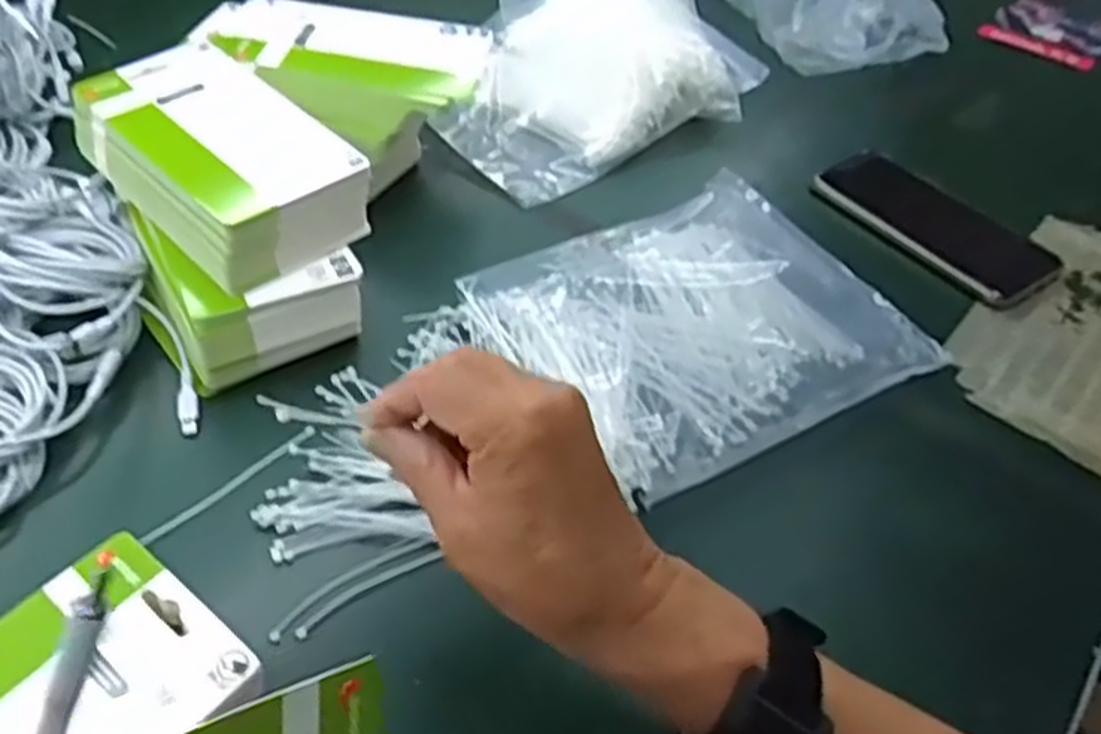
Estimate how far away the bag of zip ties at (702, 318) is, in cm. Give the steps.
Opposite edges: (459, 281), (947, 361)
Real size ≈ 31.1 cm
Size in pixels = √((947 - 459)² + (361 - 281)²) = 495 px
Focal length ≈ 930 px
Distance from the camera = focal length × real size / size in pixels = 930 × 31.1 / 495 = 58.4 cm
